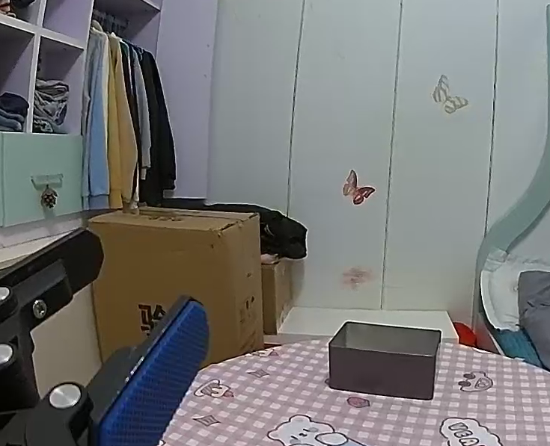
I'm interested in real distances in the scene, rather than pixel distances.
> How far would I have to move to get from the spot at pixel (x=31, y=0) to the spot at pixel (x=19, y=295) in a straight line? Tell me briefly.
Estimated: 4.2 feet.
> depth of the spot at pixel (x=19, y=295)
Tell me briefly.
Approximately 0.4 feet.
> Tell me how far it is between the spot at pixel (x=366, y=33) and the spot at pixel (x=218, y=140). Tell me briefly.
Somewhere around 2.4 feet.
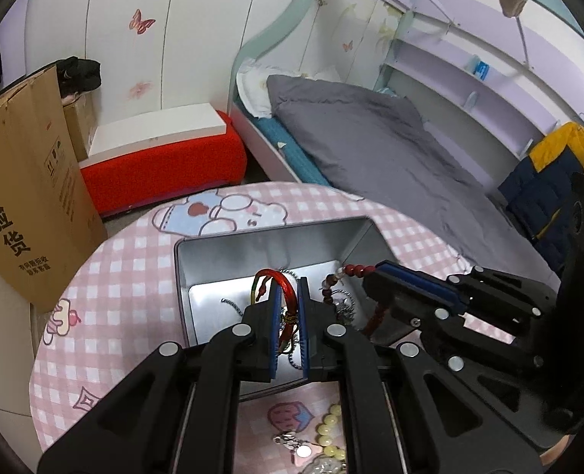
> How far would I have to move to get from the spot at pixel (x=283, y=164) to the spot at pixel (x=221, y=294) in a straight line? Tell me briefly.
Estimated: 2.4 feet.
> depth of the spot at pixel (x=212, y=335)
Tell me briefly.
Approximately 0.5 feet.
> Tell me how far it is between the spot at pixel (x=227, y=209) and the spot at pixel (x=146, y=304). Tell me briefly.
Somewhere around 0.4 feet.
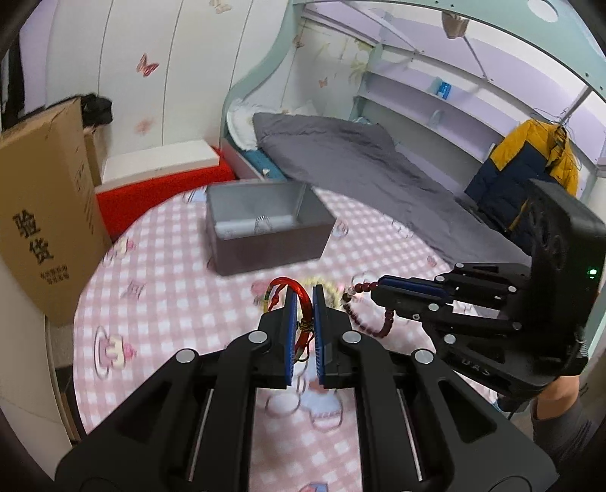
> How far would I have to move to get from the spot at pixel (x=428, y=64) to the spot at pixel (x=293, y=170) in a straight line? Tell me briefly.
Estimated: 4.6 feet.
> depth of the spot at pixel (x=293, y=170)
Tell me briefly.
Approximately 3.3 feet.
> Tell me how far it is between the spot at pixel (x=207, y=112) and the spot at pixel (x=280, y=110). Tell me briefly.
Somewhere around 1.7 feet.
